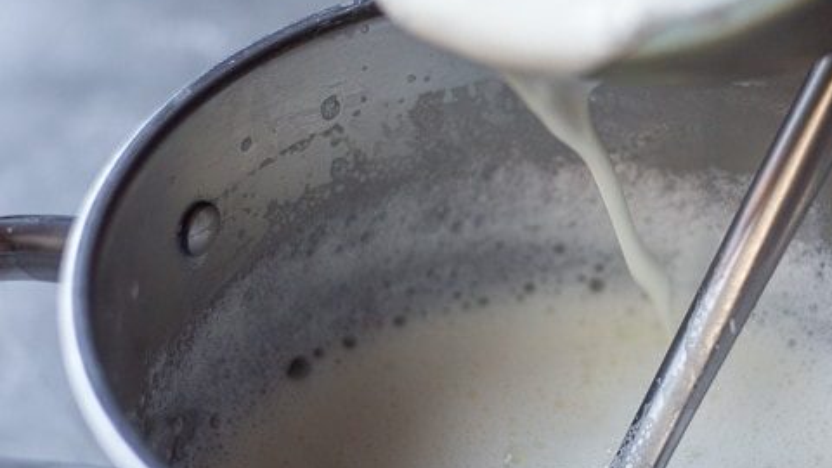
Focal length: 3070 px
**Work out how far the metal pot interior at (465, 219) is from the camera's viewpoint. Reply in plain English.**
It's about 29.8 in away.

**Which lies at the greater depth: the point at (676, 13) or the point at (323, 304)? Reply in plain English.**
The point at (323, 304), by depth.

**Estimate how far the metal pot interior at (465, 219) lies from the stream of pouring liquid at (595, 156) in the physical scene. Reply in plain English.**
Straight line: 3.8 in.

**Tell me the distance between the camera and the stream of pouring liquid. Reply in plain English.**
Estimated at 26.3 in.

